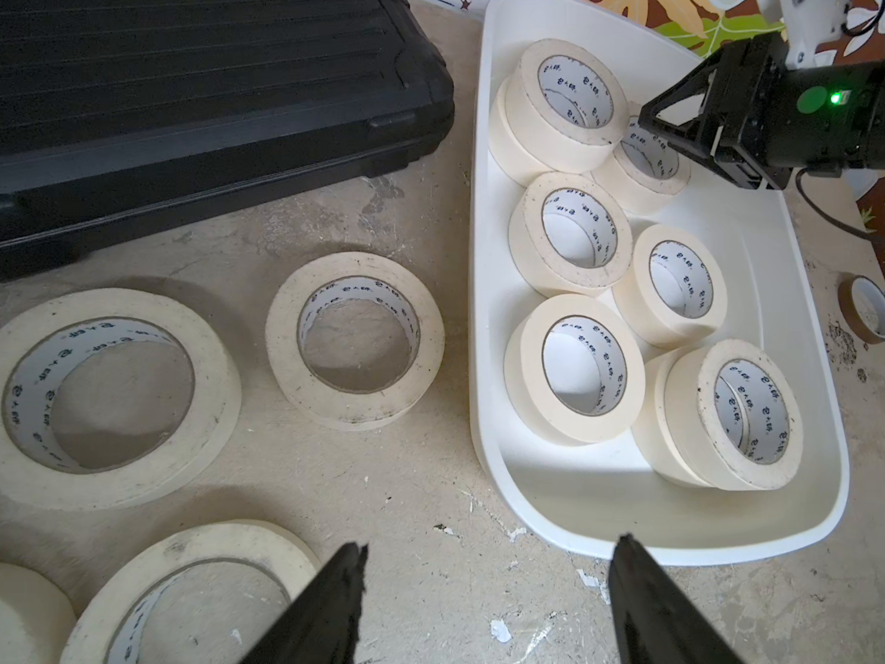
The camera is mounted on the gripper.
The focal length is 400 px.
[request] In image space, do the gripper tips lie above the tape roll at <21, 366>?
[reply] no
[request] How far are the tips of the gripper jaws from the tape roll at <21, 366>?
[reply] 27.4 cm
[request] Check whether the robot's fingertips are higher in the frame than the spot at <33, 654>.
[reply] yes
